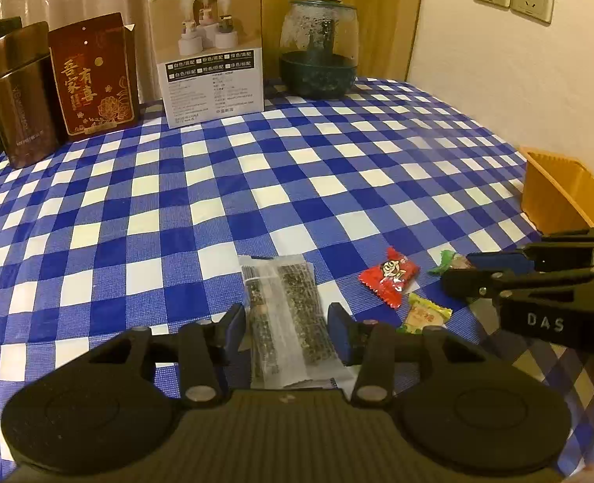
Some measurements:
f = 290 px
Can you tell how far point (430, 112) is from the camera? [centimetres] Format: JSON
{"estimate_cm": 44.5}
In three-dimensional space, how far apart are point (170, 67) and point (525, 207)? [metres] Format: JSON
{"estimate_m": 0.448}
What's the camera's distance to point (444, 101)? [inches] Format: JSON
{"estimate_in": 20.2}
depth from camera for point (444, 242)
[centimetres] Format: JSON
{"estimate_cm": 22.1}
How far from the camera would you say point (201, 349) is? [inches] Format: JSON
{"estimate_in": 3.1}
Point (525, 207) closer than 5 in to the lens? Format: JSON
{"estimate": false}
